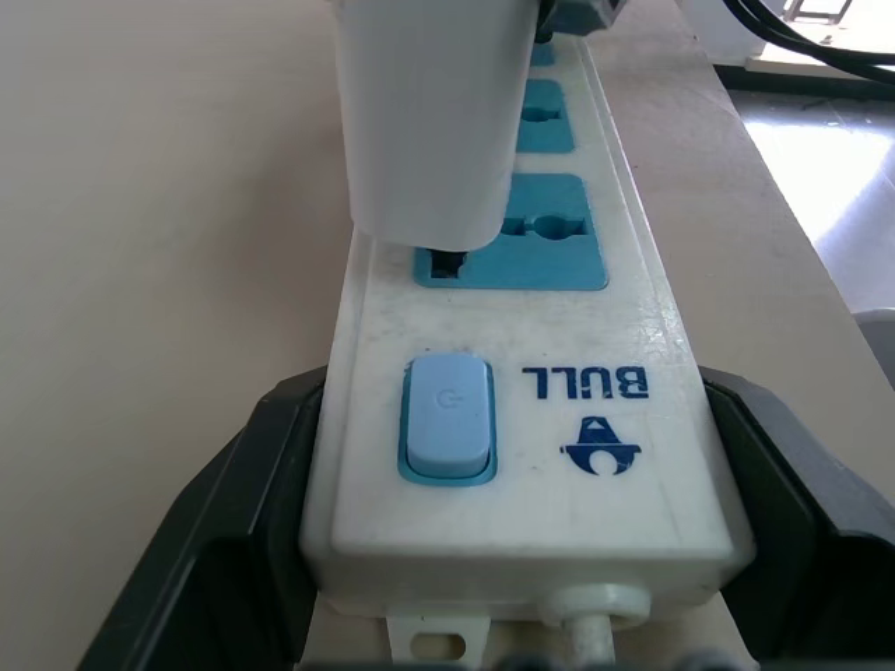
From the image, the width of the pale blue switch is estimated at 0.012 m.
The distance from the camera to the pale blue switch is 0.077 m.
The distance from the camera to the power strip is 0.068 m.
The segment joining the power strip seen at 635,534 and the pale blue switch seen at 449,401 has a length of 0.029 m.
